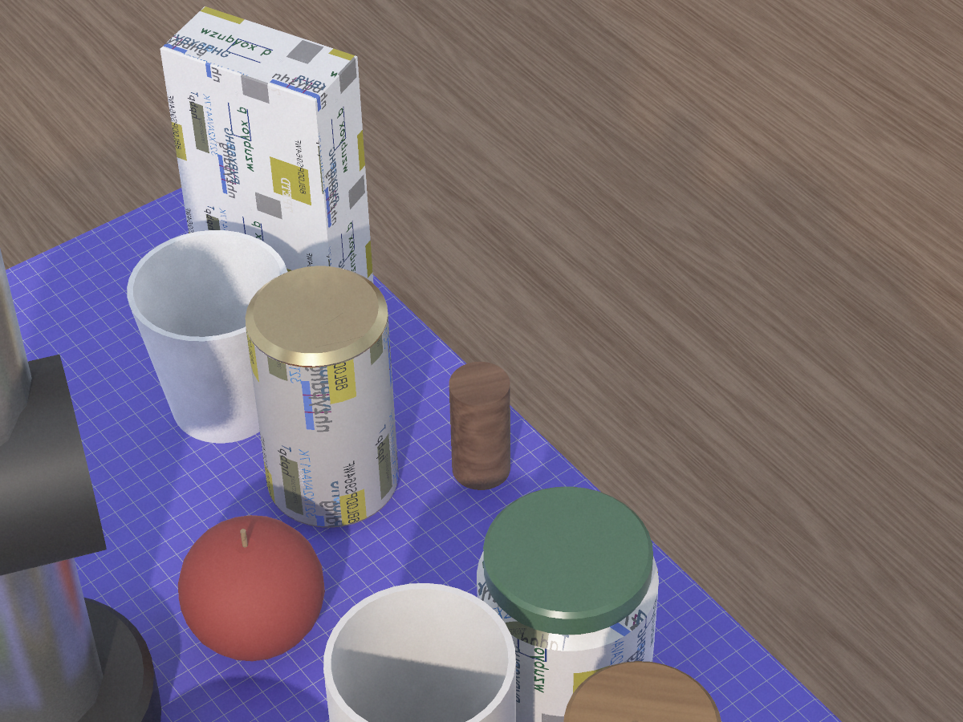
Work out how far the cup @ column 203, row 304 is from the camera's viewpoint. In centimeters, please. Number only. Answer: 107.3
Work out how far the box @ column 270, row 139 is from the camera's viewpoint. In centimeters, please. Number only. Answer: 101.5
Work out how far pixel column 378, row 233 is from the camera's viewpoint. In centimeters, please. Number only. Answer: 215.0
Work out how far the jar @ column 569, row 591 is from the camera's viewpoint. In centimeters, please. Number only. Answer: 86.8
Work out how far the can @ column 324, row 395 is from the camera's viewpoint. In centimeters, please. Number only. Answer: 95.2
